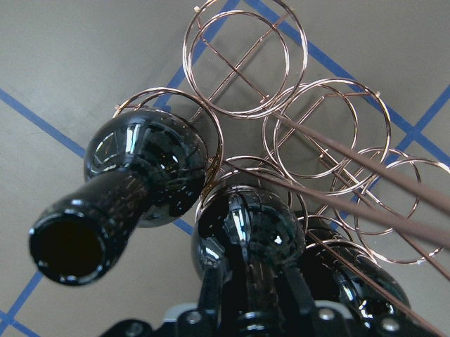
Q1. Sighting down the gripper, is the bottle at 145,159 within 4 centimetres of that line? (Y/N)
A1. N

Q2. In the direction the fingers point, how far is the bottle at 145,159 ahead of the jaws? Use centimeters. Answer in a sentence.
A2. Counting only the direction the gripper points, the bottle at 145,159 is ahead of the jaw tips by 3.1 centimetres.

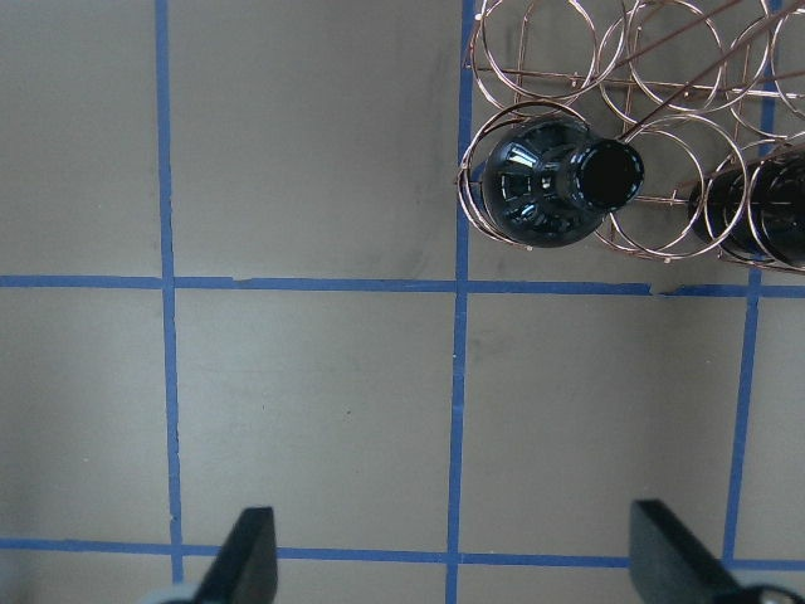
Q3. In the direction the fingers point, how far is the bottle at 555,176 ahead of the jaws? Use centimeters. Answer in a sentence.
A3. Counting only the direction the gripper points, the bottle at 555,176 is ahead of the jaw tips by 11.6 centimetres.

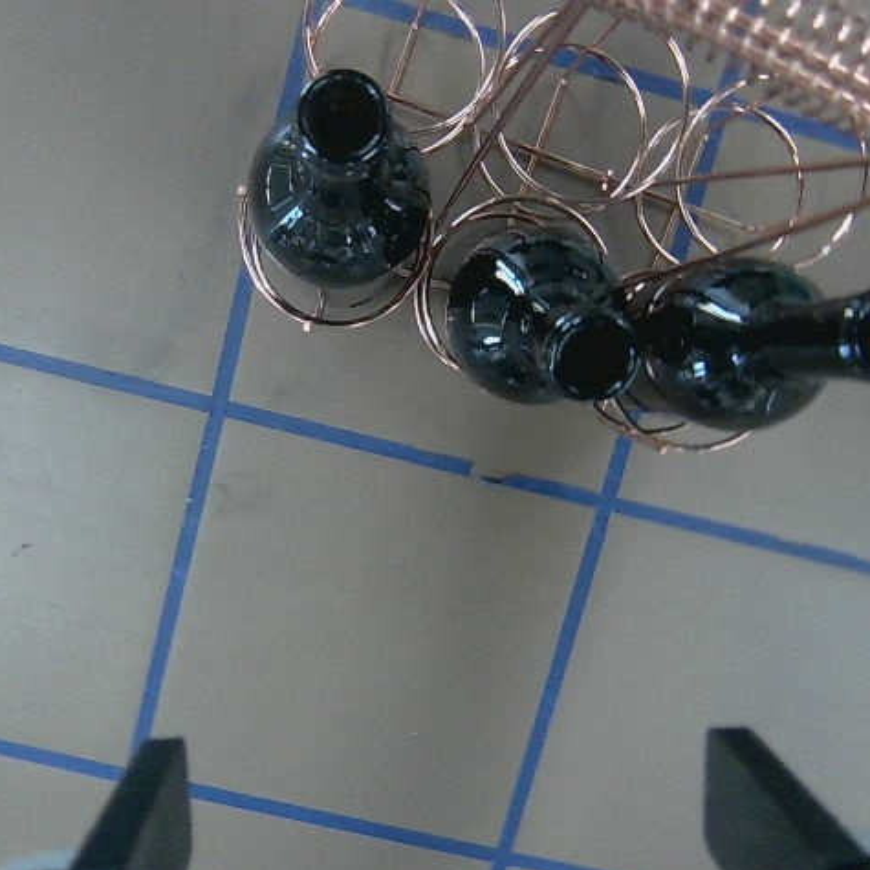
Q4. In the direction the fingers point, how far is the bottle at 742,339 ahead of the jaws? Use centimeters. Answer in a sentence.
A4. Counting only the direction the gripper points, the bottle at 742,339 is ahead of the jaw tips by 14.7 centimetres.

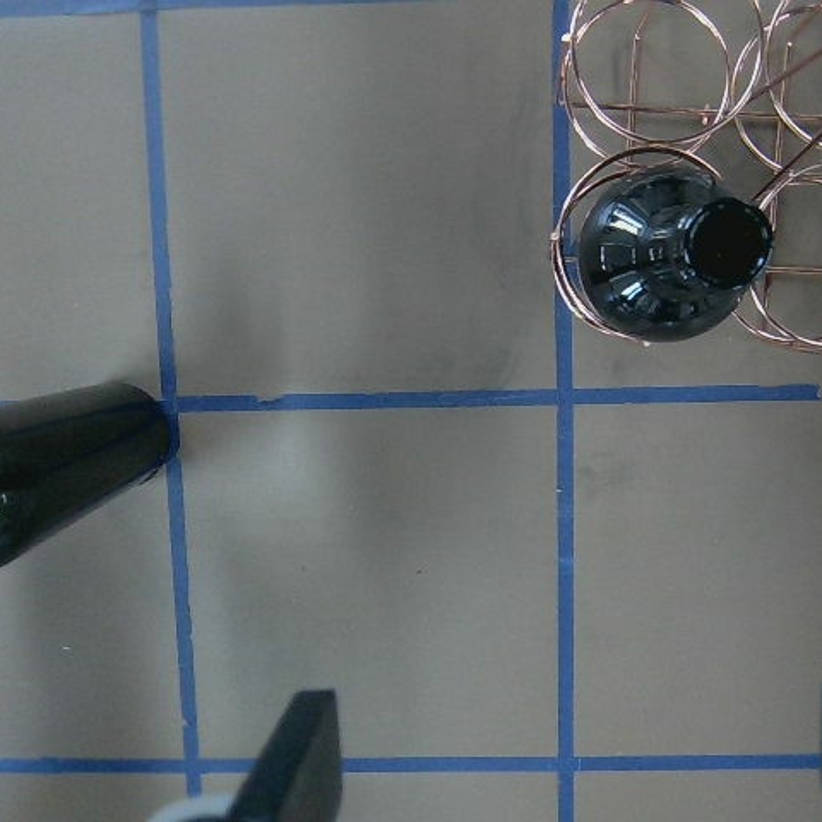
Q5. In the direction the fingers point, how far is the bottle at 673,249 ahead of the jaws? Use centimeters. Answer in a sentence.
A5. Counting only the direction the gripper points, the bottle at 673,249 is ahead of the jaw tips by 9.2 centimetres.

